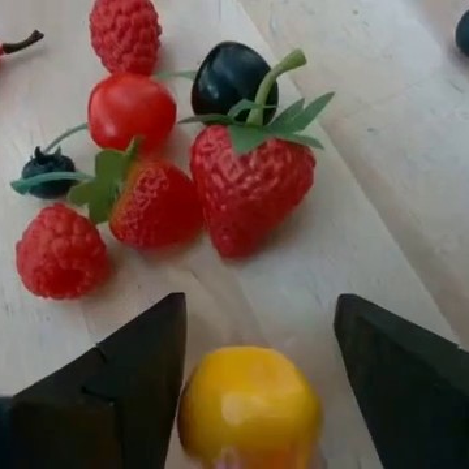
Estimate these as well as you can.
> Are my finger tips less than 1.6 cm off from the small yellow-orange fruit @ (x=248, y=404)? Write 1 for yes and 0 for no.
0
